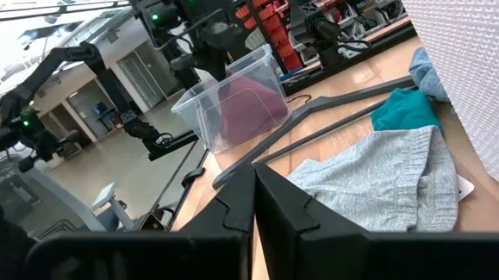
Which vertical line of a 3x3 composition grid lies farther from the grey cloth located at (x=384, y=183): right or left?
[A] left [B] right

A

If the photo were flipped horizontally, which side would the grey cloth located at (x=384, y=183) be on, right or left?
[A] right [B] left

B

